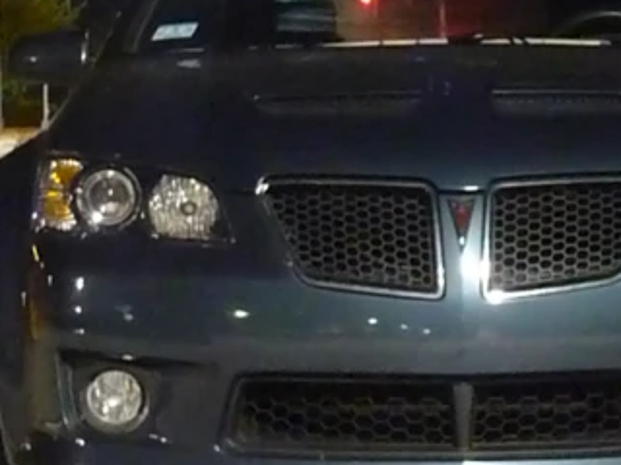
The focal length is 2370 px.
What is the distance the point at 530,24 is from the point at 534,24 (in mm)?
12

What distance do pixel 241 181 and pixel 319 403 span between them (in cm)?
52

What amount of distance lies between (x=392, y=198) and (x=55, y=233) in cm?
78

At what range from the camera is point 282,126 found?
5.28 m

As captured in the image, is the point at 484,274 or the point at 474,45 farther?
the point at 474,45

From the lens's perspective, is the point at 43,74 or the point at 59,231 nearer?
the point at 59,231

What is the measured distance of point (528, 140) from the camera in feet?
17.0

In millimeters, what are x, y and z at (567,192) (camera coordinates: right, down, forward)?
(556, -86, 5116)

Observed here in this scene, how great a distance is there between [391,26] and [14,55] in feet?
3.62

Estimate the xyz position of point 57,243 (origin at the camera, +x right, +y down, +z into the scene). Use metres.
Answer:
(-0.56, 0.02, 5.31)

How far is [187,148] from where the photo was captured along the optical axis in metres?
5.27

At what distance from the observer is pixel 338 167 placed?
513 cm

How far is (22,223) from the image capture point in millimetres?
5429

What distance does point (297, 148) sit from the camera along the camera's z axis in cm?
518

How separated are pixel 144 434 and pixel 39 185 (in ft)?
2.12

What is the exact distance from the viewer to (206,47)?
644cm

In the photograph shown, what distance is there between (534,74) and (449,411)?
37.3 inches

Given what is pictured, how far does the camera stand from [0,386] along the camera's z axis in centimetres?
547

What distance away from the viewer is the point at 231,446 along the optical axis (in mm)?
5188

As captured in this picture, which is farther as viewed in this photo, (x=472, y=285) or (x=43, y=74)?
(x=43, y=74)

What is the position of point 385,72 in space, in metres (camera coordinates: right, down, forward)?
(0.18, -0.38, 5.68)
